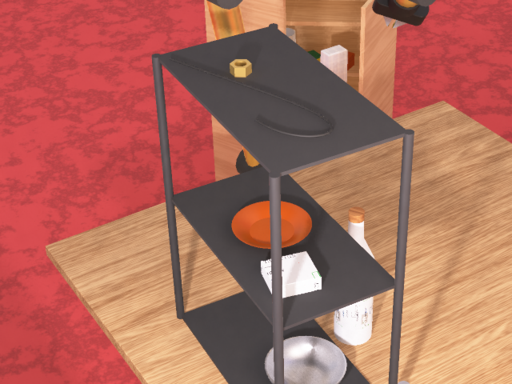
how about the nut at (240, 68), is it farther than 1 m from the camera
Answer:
Yes.
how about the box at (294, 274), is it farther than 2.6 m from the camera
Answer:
No.
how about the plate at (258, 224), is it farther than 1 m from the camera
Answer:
Yes.
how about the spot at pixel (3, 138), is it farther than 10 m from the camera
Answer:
No.
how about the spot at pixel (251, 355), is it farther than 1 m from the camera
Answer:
Yes.
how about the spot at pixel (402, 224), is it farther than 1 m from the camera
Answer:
Yes.
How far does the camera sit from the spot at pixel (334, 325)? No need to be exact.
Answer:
The spot at pixel (334, 325) has a depth from the camera of 2.1 m.
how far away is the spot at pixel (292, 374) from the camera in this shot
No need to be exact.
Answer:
Measured from the camera, the spot at pixel (292, 374) is 2.0 m away.
